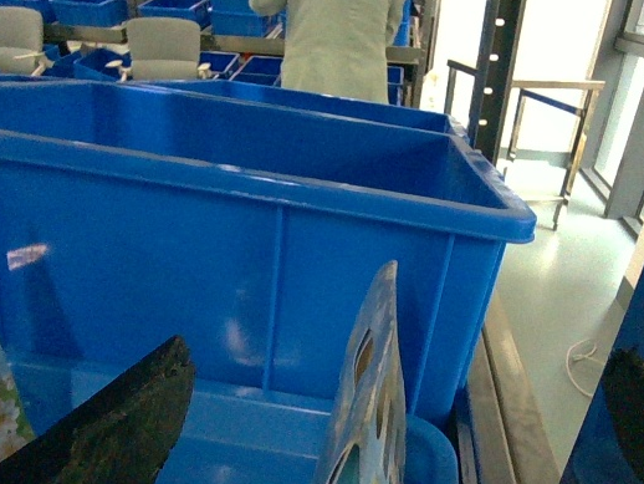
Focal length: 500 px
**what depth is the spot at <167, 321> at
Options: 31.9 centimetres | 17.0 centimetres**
31.9 centimetres

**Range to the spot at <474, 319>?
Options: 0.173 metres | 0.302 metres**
0.302 metres

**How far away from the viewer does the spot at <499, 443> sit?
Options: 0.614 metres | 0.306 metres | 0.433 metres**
0.306 metres

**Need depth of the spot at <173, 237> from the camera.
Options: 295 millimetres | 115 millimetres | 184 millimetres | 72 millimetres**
295 millimetres

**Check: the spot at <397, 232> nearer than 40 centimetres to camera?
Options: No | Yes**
Yes

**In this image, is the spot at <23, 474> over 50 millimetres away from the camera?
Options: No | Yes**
Yes

